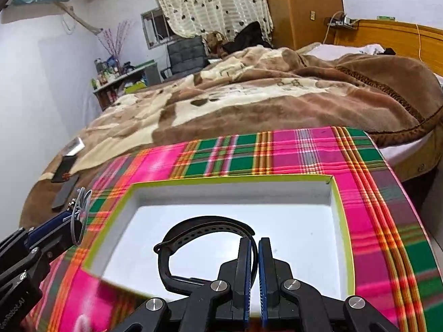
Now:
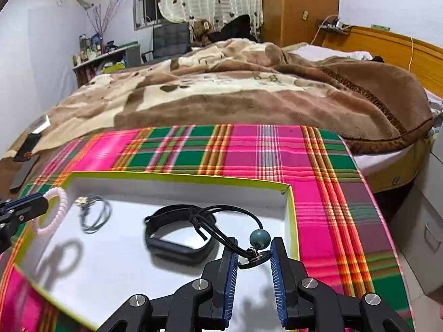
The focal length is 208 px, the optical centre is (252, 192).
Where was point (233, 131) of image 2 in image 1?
[274, 137]
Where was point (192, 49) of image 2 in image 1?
[210, 61]
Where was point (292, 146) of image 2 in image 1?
[327, 145]
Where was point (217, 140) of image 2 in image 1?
[262, 146]
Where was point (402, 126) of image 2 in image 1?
[420, 115]
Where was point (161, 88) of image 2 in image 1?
[191, 103]
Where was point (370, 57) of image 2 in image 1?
[382, 49]
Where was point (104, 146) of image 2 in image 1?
[154, 160]
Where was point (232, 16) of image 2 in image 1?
[242, 24]
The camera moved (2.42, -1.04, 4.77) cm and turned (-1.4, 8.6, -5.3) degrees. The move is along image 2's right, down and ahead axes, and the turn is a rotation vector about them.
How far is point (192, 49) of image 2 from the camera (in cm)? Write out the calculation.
Match in image 1: (210, 61)
Lens distortion: too large to triangulate
Estimated depth ≈ 177.5 cm
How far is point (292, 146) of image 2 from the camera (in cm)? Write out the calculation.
Match in image 1: (327, 145)
Lens distortion: too large to triangulate
Estimated depth ≈ 29.5 cm
